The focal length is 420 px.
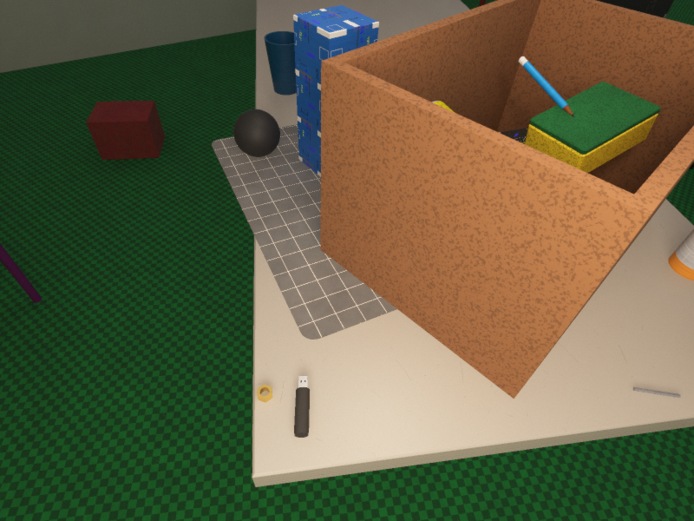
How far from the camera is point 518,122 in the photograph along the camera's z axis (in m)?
0.638

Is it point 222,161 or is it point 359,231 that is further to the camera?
point 222,161

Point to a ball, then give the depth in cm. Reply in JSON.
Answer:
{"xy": [256, 133], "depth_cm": 58.6}

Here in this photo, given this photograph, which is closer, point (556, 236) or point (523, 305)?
point (556, 236)

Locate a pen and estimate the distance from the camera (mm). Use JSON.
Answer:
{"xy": [545, 85], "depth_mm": 456}

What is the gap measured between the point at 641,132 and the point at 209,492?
3.919ft

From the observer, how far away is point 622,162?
56.4 cm

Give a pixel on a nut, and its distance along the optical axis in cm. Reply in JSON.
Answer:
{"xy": [262, 390], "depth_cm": 38.0}

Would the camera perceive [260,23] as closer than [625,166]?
No

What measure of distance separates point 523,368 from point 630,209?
0.173 meters

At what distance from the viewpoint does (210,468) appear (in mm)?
1145

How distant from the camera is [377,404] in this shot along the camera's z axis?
0.379m

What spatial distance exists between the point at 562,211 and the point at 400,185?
0.432 ft

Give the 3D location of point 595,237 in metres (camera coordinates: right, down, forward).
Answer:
(0.150, -0.014, 0.256)

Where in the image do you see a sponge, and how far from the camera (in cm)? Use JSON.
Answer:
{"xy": [592, 127], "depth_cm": 43.5}

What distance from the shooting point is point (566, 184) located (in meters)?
0.252

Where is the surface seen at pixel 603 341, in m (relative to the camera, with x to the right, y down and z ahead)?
(0.264, 0.084, 0.437)

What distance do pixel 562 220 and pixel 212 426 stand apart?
1.200 m

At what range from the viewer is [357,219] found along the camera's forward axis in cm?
42.2

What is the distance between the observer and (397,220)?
0.379m

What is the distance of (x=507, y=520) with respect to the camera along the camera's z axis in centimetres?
109.3
